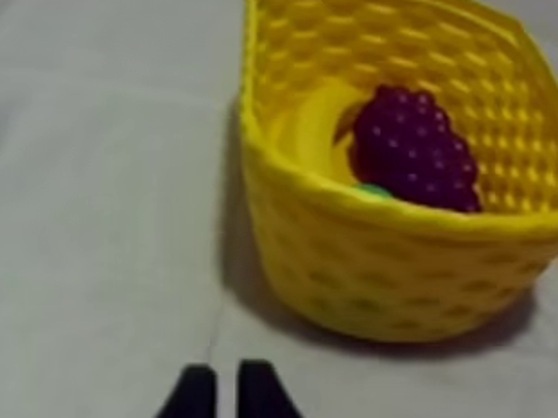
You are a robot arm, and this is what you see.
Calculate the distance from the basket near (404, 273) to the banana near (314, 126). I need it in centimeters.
15.9 cm
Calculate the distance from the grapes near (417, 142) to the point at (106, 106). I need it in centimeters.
20.1 cm
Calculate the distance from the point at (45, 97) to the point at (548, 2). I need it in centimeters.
47.9 cm
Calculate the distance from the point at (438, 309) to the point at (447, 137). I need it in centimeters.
13.6 cm
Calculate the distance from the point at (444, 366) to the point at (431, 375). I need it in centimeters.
1.0 cm
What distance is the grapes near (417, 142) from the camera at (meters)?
The grapes near (417, 142) sits about 0.406 m away.
